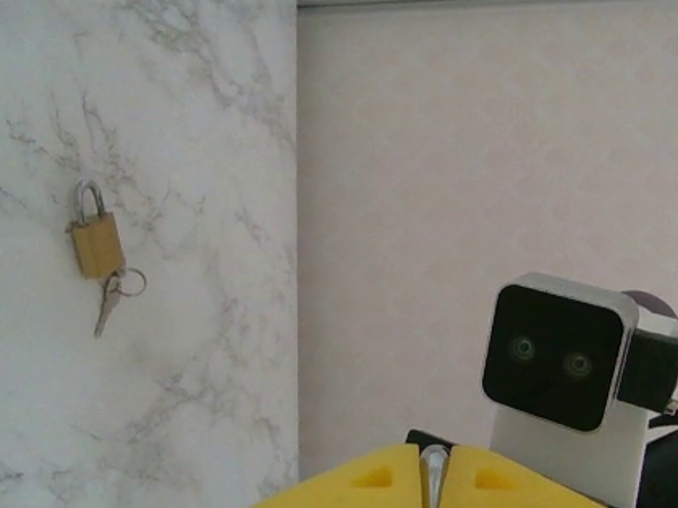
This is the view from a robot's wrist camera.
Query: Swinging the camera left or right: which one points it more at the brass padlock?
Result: left
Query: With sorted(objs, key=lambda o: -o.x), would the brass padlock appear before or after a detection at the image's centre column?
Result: after
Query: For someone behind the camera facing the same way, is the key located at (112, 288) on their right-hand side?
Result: no
